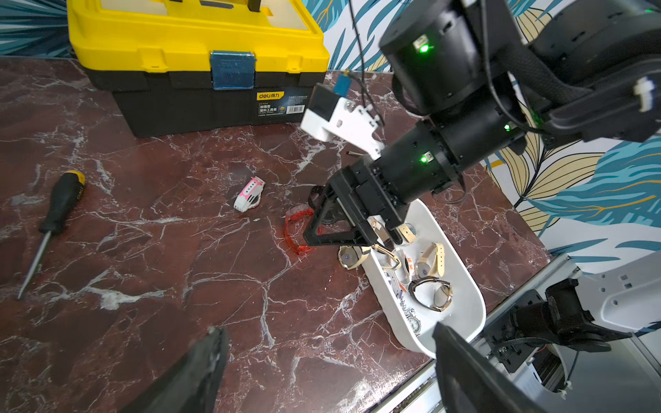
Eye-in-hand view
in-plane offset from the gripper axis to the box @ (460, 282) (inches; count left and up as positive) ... -9.3, -8.5
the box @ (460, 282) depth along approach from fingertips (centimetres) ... 25.0
